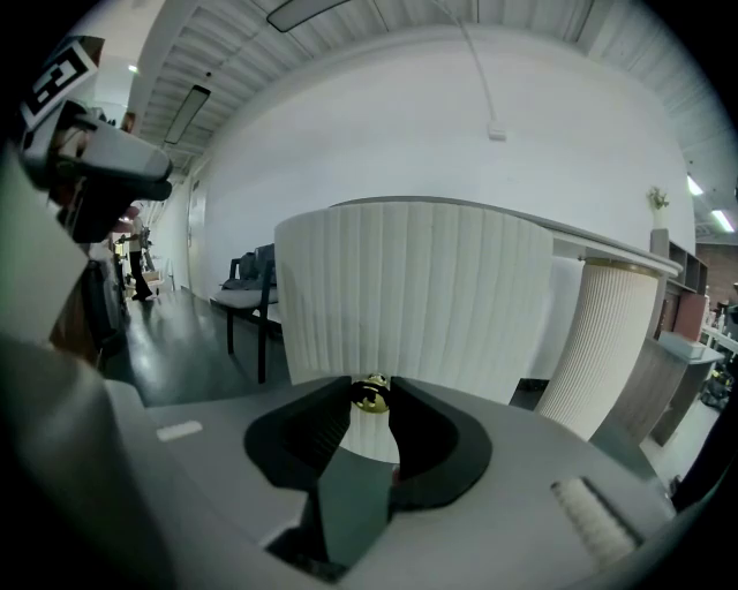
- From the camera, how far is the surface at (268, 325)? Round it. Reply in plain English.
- The surface at (268, 325) has a depth from the camera of 122 centimeters.
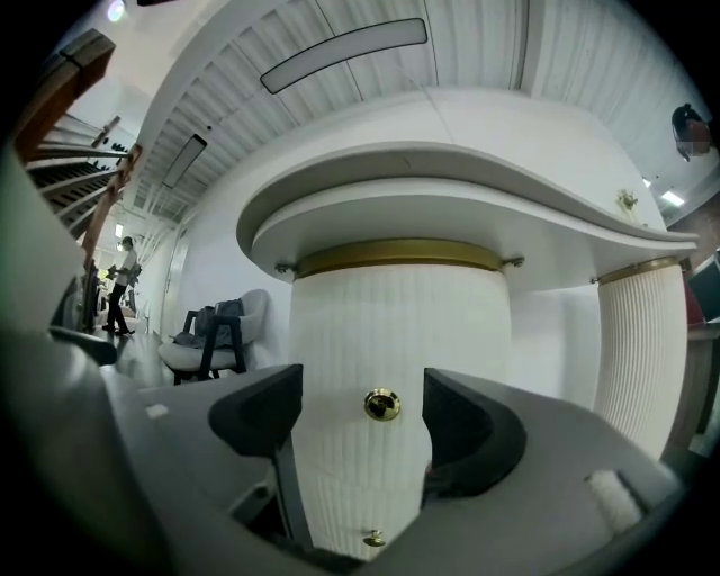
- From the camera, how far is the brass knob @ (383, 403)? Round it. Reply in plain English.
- The brass knob @ (383, 403) has a depth from the camera of 12 centimeters.
